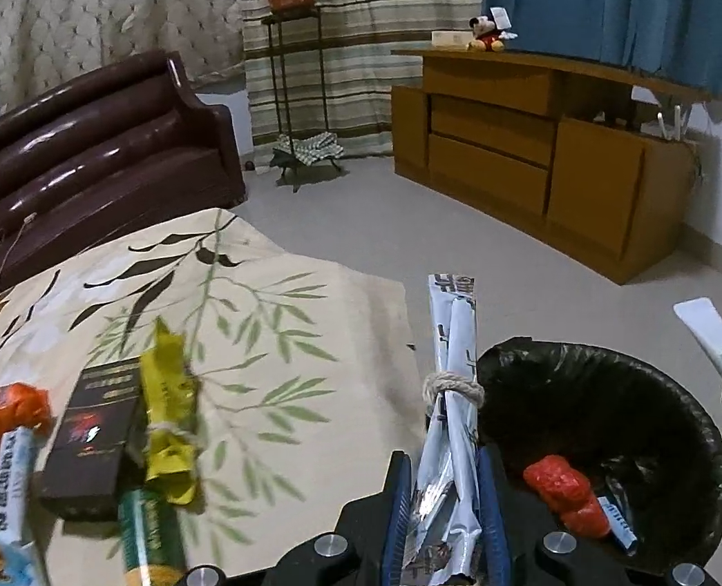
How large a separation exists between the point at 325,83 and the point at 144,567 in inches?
94.27

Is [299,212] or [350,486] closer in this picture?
[350,486]

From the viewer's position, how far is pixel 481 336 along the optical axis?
108.9 centimetres

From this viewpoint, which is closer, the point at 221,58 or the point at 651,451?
the point at 651,451

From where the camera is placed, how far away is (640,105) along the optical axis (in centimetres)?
113.8

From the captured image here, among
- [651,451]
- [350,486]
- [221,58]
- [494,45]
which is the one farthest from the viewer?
[221,58]

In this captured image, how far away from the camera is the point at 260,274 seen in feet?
0.971

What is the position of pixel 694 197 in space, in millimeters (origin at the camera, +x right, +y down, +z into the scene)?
(1266, -440, 1261)

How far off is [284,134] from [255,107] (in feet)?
1.099

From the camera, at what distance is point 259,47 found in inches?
84.73

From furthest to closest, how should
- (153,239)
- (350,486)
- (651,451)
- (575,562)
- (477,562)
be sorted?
(153,239) > (651,451) > (350,486) > (477,562) > (575,562)

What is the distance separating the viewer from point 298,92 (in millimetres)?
2160

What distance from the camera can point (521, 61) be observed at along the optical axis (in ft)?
3.794

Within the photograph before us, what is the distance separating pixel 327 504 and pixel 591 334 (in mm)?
1100

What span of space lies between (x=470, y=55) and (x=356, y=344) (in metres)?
1.463

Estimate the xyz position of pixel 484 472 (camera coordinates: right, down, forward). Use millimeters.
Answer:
(30, 45, 97)

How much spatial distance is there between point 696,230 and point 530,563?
71.12 inches

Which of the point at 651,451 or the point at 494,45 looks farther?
the point at 494,45

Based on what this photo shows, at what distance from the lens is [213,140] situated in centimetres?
192.2

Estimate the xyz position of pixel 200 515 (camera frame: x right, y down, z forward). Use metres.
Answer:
(-0.070, 0.087, 0.149)

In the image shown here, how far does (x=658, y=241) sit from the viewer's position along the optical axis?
123.0cm

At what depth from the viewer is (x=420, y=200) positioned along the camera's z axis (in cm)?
187.0

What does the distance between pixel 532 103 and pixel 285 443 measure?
137.5cm
